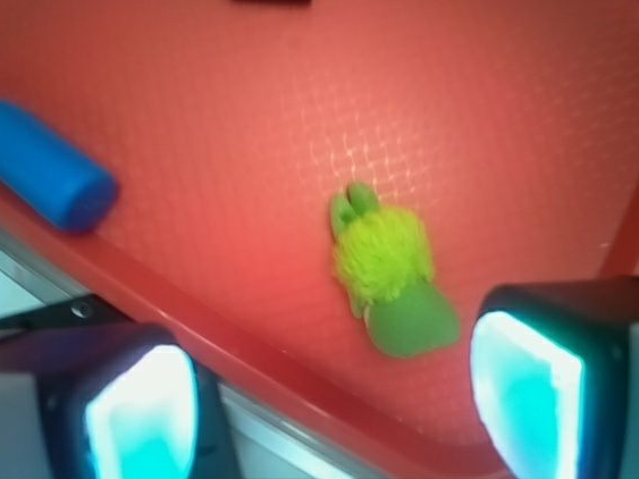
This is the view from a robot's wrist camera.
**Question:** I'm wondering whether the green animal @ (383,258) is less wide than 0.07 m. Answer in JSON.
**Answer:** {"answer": true}

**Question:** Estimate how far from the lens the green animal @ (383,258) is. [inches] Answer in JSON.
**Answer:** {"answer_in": 5.9}

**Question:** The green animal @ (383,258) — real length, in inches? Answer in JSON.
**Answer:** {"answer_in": 3.0}

